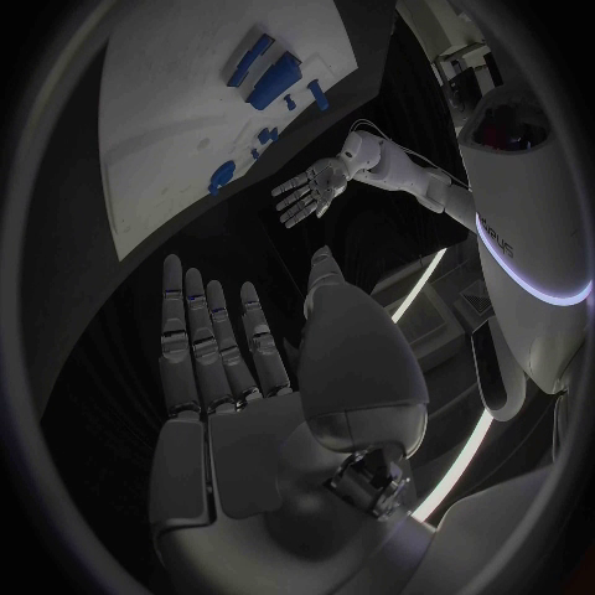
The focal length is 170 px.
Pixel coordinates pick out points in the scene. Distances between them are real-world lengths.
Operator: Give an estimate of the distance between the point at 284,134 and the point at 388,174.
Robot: 31.6 centimeters.
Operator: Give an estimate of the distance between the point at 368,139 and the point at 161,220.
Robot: 48.9 centimeters.
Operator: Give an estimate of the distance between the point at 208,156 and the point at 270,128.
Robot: 12.3 centimeters.
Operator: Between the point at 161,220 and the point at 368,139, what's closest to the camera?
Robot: The point at 161,220.
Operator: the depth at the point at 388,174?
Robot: 39.1 centimeters.
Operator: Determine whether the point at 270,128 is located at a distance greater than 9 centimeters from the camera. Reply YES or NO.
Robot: YES.
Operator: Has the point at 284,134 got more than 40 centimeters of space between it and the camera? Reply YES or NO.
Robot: NO.
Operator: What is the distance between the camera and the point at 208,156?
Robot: 15.3 centimeters.
